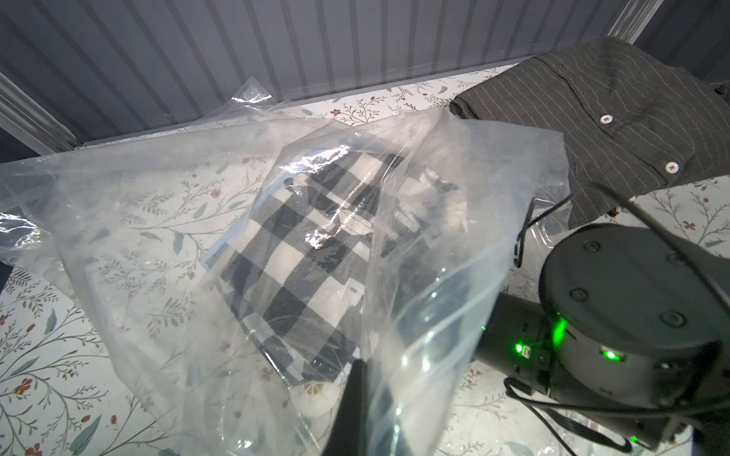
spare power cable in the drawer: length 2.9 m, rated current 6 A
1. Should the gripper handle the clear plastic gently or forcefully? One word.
Gently
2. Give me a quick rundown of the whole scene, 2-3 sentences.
A clear plastic bag lies on a white surface with a floral print, with a black-and-white checked cloth item in or under it. A dark pinstriped garment with light buttons sits at the upper right, in front of a grey ribbed panel. Black robot hardware with green lights comes in from the right.
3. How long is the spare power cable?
The spare power cable is 2.9 m long.
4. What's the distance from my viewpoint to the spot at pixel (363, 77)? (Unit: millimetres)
529
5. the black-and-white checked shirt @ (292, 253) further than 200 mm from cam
yes
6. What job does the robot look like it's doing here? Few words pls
Bagging folded clothes
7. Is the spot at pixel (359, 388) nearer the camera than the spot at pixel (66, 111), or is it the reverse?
spot at pixel (359, 388)
